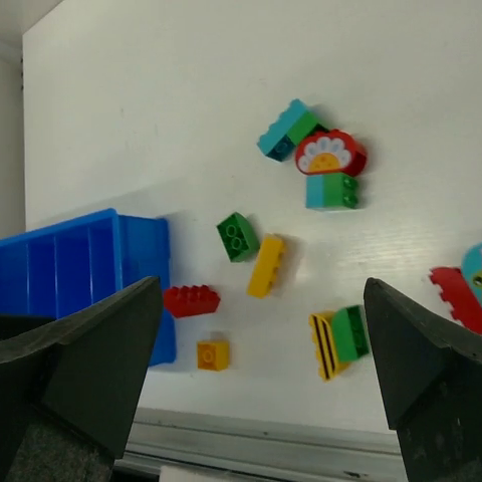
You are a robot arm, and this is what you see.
> Wedging a spacer between the red block at (454, 296) and the green block at (352, 330), should it be placed just left or right of the green block at (352, 330) in the image?
A: right
B: left
A
> In a pixel editor, which arrow, left or right, would you hold to drag a marker placed on the red block at (454, 296) over to the green block at (352, 330)?
A: left
B: right
A
